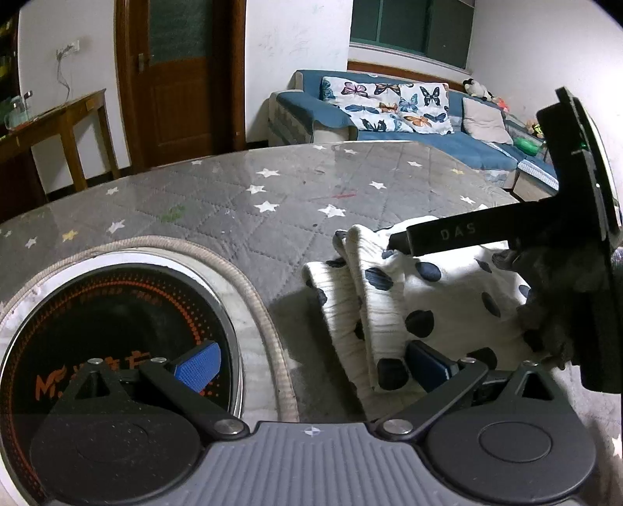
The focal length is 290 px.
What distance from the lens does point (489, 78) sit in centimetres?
232.9

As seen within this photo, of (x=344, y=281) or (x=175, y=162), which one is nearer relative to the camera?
(x=344, y=281)

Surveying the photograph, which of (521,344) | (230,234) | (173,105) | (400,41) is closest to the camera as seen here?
(521,344)

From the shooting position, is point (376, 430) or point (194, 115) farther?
point (194, 115)

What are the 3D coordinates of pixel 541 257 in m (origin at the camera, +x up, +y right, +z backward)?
(0.010, 0.139, -0.136)

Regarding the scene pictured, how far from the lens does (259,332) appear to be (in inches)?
7.55

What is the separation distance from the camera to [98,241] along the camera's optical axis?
0.828 feet

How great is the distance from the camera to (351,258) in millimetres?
175

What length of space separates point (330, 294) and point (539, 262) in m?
0.136

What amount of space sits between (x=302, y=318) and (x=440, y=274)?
0.102 meters

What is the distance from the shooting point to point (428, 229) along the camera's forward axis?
170 millimetres

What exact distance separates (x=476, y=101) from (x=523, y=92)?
31.60 inches

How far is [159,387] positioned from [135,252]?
0.725ft

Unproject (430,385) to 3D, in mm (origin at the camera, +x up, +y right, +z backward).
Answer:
(-46, 49, -106)

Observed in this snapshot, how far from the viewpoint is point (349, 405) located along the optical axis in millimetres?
156

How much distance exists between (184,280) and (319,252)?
12.0 cm

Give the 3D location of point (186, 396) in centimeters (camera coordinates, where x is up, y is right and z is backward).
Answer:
(-3.5, -3.6, -7.2)

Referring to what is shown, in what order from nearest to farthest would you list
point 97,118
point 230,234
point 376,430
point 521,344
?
point 376,430
point 521,344
point 230,234
point 97,118

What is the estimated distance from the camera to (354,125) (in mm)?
1246

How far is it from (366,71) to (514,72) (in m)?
1.778

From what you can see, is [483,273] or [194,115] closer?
[483,273]

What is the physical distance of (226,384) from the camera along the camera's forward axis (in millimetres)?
163

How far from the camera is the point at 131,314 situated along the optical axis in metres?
0.193
